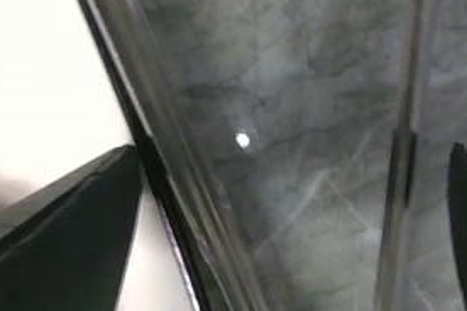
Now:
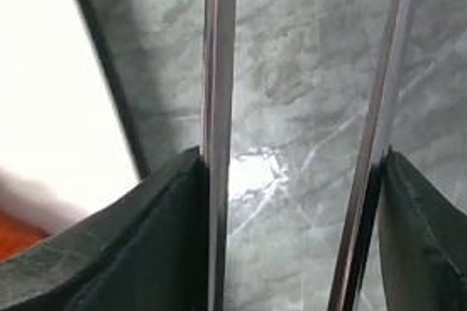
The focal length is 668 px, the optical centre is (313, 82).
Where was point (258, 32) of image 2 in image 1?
out of view
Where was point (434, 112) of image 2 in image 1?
out of view
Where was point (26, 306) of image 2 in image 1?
on the gripper
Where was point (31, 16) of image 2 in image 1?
out of view
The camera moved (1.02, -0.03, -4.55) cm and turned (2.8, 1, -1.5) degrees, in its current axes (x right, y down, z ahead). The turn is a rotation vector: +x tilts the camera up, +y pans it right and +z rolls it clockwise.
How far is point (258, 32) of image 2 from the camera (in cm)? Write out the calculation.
Match in image 1: out of view, so can't triangulate
Depth by eye ≈ 20.1 cm
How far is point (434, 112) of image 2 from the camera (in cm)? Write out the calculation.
Match in image 1: out of view, so can't triangulate
Depth by eye ≈ 20.3 cm
